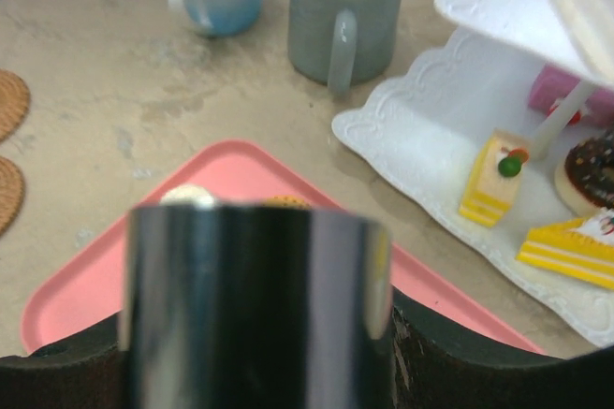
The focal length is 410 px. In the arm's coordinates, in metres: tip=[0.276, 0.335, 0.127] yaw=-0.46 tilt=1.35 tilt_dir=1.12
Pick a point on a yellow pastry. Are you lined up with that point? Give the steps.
Yellow pastry: at (603, 248)
Spot straight below the gripper: (286, 342)
Offset right in the image ≈ 0.197 m
Offset up in the image ≈ 0.047 m
Image right, in the arm's axes = (cos(yaw), sin(yaw)) = (cos(-0.46), sin(-0.46)) = (0.896, -0.444)
Image up, in the arm's axes = (-sin(yaw), cos(yaw)) = (0.444, 0.896)
Move = offset right × image right + offset up × image up = 0.197 × (0.896, -0.444) + 0.047 × (0.444, 0.896) = (0.197, -0.045) m
Goal = tip + move = (0.276, 0.335) + (0.197, -0.045) = (0.473, 0.290) m
Length of the move = √(0.197² + (-0.045)²) = 0.202 m
Lined up (within 0.02 m)? 0.202 ≥ 0.02, so no
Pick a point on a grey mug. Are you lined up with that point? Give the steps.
Grey mug: at (342, 30)
Spot straight below the gripper: (286, 342)
Offset right in the image ≈ 0.044 m
Offset up in the image ≈ 0.214 m
Image right, in the arm's axes = (cos(yaw), sin(yaw)) = (cos(-0.46), sin(-0.46)) = (0.896, -0.444)
Image up, in the arm's axes = (-sin(yaw), cos(yaw)) = (0.444, 0.896)
Move = offset right × image right + offset up × image up = 0.044 × (0.896, -0.444) + 0.214 × (0.444, 0.896) = (0.134, 0.172) m
Goal = tip + move = (0.276, 0.335) + (0.134, 0.172) = (0.410, 0.507) m
Length of the move = √(0.134² + 0.172²) = 0.218 m
Lined up (within 0.02 m)? 0.218 ≥ 0.02, so no
